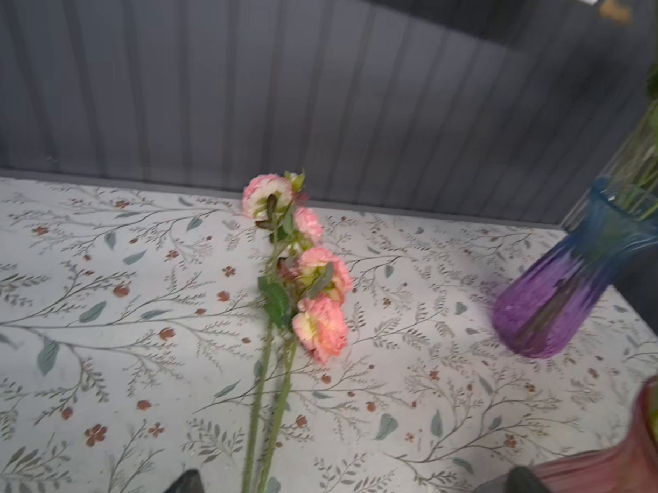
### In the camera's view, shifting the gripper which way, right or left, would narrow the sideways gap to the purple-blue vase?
right

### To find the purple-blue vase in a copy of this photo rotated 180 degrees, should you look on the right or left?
left

